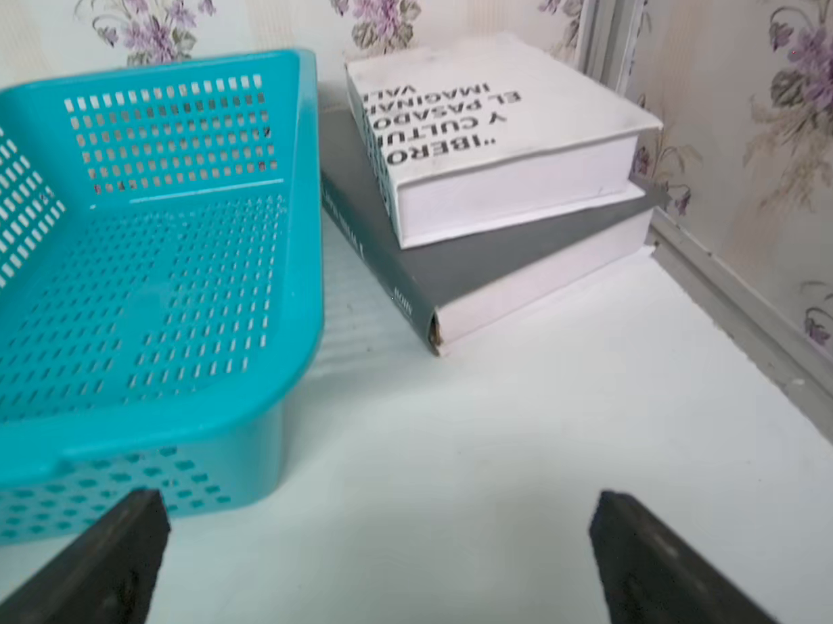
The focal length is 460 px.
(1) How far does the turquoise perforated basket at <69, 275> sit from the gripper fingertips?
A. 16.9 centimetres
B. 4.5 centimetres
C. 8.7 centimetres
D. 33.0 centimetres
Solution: D
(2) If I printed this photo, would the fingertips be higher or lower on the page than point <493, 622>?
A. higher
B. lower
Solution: A
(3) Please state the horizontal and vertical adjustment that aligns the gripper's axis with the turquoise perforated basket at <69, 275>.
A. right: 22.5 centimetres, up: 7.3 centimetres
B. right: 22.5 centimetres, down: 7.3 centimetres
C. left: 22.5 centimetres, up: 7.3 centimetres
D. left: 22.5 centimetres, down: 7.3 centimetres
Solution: D
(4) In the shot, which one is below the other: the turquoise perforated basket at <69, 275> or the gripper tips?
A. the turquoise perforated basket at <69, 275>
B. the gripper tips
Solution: B
